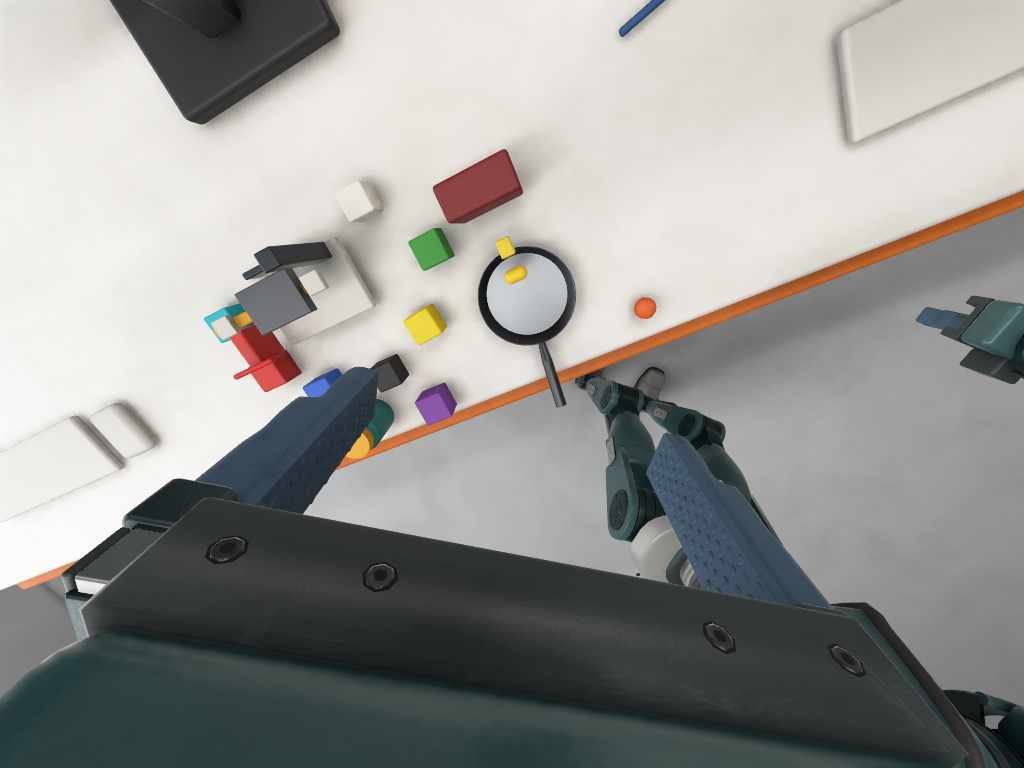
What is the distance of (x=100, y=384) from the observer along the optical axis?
2.920 feet

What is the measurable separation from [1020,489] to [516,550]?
2303 millimetres

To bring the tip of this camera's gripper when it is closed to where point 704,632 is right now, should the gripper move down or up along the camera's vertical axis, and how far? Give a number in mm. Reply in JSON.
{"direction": "down", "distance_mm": 21}

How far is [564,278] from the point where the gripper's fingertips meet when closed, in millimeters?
634

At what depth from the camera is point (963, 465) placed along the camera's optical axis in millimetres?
1710

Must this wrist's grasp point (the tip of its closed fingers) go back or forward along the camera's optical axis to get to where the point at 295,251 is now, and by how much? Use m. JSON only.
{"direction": "forward", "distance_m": 0.460}

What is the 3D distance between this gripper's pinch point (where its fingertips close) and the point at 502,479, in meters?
1.776

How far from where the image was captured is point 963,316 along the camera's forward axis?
0.420m

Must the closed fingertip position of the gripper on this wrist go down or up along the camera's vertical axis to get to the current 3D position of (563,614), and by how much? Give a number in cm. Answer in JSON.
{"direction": "down", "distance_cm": 1.7}

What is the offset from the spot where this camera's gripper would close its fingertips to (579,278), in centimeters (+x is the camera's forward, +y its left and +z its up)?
(59.1, -12.6, 21.7)

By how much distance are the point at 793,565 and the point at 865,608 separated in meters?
0.580

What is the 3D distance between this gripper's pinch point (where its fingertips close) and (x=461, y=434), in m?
1.668

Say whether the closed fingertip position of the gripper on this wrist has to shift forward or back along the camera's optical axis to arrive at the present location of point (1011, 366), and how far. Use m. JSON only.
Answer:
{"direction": "forward", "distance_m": 0.255}

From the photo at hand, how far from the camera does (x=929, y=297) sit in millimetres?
1454

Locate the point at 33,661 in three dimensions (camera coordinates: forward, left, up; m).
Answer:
(2.192, 2.694, -1.562)

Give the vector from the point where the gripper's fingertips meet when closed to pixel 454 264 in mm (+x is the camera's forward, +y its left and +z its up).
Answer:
(594, 113, 245)

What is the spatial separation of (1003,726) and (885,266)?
1480 millimetres

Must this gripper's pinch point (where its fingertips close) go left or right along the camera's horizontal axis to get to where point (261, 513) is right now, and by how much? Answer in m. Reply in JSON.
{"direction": "left", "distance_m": 0.041}

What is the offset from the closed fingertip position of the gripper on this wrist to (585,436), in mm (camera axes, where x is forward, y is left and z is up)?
(1606, -329, -221)

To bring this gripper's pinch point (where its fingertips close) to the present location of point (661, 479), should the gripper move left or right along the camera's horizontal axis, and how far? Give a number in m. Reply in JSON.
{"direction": "right", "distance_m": 0.053}
